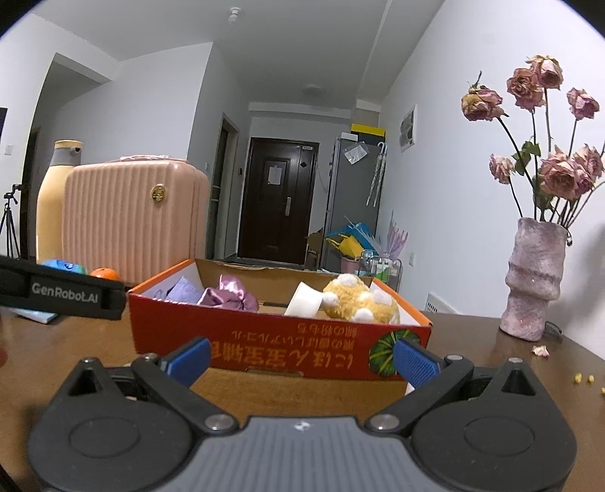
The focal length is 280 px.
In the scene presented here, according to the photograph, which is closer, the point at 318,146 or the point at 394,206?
the point at 394,206

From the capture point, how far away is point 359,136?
9.153 ft

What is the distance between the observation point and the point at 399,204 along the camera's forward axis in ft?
7.04

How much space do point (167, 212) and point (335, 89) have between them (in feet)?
12.26

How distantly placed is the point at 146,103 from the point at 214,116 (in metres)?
0.83

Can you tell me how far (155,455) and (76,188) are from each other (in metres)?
0.57

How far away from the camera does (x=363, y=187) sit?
2832 millimetres

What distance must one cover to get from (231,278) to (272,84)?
3899mm

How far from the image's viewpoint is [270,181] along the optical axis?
4.50m

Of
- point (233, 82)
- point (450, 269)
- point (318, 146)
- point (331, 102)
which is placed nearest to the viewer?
point (450, 269)

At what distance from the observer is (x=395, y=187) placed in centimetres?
230.0

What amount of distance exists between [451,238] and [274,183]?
3718 millimetres

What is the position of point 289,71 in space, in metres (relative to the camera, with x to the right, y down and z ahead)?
(-0.177, -2.472, 2.800)

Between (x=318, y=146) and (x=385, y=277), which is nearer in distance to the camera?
(x=385, y=277)

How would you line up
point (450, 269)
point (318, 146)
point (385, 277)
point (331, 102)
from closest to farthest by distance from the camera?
point (450, 269), point (385, 277), point (331, 102), point (318, 146)

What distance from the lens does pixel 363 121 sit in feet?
10.66

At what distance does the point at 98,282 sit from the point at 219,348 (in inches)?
6.89

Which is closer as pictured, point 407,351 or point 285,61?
point 407,351

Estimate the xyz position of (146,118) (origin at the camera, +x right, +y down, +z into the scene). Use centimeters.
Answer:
(-162.5, -160.3, 226.3)

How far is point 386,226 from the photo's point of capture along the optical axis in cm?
251.2

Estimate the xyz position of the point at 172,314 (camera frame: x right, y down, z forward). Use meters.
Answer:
(-0.127, 0.040, 0.252)

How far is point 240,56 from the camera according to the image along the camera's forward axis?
245.1 cm

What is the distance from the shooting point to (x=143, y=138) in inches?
90.85
